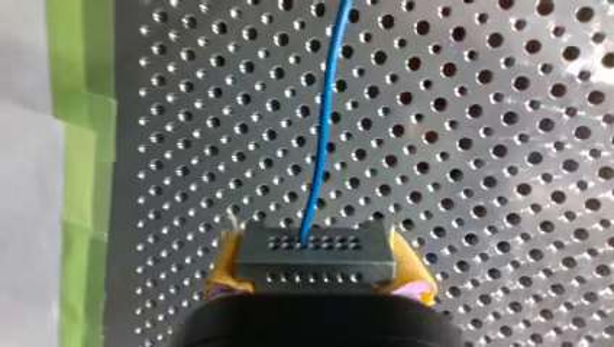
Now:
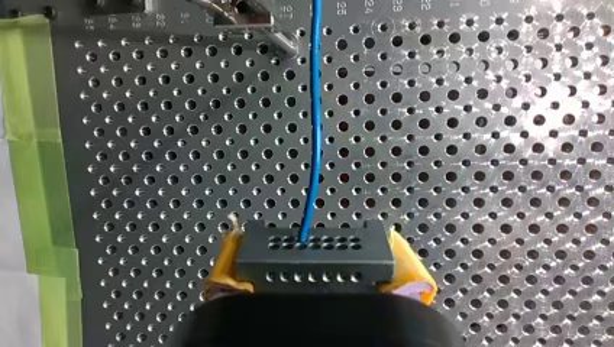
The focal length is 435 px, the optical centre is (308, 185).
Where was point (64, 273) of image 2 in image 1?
[97, 128]
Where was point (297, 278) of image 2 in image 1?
moved
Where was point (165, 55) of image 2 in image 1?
out of view
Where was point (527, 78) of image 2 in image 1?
out of view
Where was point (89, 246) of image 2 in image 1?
[132, 100]
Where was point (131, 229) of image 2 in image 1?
[187, 89]
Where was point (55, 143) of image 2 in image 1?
out of view
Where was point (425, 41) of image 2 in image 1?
out of view
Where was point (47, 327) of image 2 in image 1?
[69, 186]
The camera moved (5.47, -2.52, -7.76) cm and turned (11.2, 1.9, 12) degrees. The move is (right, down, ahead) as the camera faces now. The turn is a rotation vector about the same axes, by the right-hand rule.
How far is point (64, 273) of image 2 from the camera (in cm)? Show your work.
Match in image 1: (97, 128)
Lens distortion: small
With the camera's turn undone = (97, 128) rotated by (-11.2, -1.9, -12) degrees = (80, 260)
Disparity in x = 80 − 64 = 16 px
Pixels from centre = 80 − 308 = -228 px
Depth = (focal length × move right − pixels from centre × move ahead) / disparity = (435 × 5.47 − (-228) × (-7.76)) / 16 = (2379.45 − 1769.28) / 16 = 610.17 / 16 = 38.1 cm
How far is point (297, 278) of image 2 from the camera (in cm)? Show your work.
Match in image 1: it moved, so can't triangulate
Depth ≈ 11.3 cm
